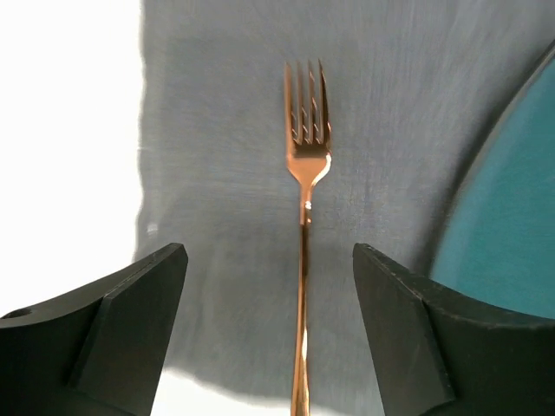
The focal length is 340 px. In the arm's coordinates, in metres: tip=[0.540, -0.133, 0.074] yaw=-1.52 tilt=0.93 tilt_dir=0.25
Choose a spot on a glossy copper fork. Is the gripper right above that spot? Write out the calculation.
Glossy copper fork: at (307, 136)
Where the gripper would land: (283, 244)
Offset right in the image: about 0.015 m
Offset up in the image: about 0.054 m
Image right, in the arm's axes = (cos(yaw), sin(yaw)) = (cos(-1.52), sin(-1.52)) = (0.051, -0.999)
Image up, in the arm's axes = (-sin(yaw), cos(yaw)) = (0.999, 0.051)
Move = offset right * image right + offset up * image up = 0.015 * (0.051, -0.999) + 0.054 * (0.999, 0.051) = (0.055, -0.012) m
New position = tip + move = (0.540, -0.133) + (0.055, -0.012) = (0.595, -0.145) m
Distance to move = sqrt(0.055^2 + (-0.012)^2) = 0.056 m
Lined up (within 0.02 m)? 0.056 >= 0.02, so no
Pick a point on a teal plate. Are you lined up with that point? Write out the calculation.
Teal plate: at (496, 253)
Where the gripper would land: (283, 244)
Offset right in the image: about 0.096 m
Offset up in the image: about -0.002 m
Image right, in the arm's axes = (cos(yaw), sin(yaw)) = (cos(-1.52), sin(-1.52)) = (0.051, -0.999)
Image up, in the arm's axes = (-sin(yaw), cos(yaw)) = (0.999, 0.051)
Move = offset right * image right + offset up * image up = 0.096 * (0.051, -0.999) + (-0.002) * (0.999, 0.051) = (0.003, -0.096) m
New position = tip + move = (0.540, -0.133) + (0.003, -0.096) = (0.543, -0.229) m
Distance to move = sqrt(0.003^2 + (-0.096)^2) = 0.096 m
Lined up (within 0.02 m)? 0.096 >= 0.02, so no
